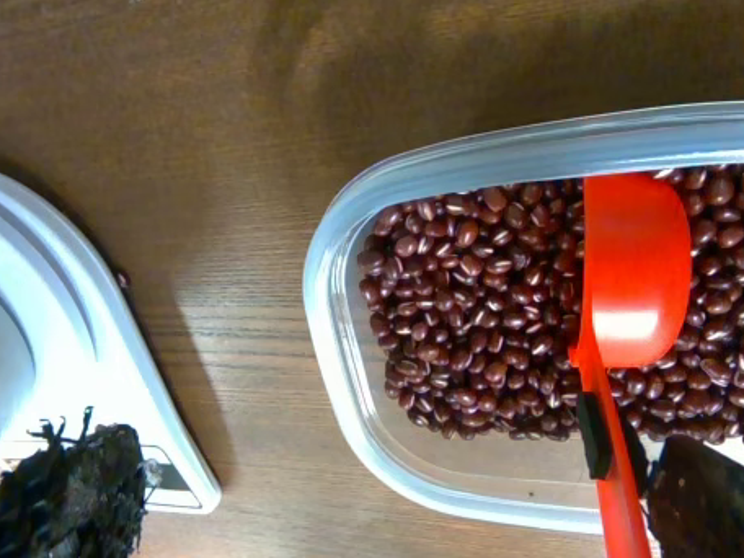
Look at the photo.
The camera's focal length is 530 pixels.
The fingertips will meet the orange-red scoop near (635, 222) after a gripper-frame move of 0.057 m right, 0.026 m up and 0.053 m forward.
